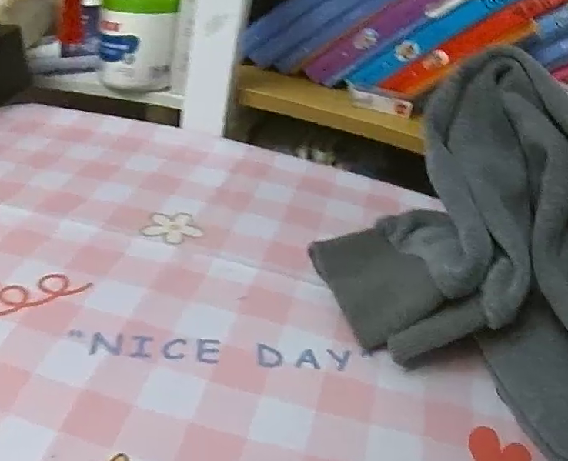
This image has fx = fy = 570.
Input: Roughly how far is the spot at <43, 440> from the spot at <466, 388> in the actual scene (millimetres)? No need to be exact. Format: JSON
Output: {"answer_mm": 209}
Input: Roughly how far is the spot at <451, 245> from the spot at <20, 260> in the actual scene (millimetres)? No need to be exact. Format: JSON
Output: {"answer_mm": 240}
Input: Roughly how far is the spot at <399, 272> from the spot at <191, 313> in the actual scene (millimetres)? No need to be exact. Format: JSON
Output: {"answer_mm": 111}
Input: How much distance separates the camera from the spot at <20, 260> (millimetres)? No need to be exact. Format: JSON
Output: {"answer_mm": 313}
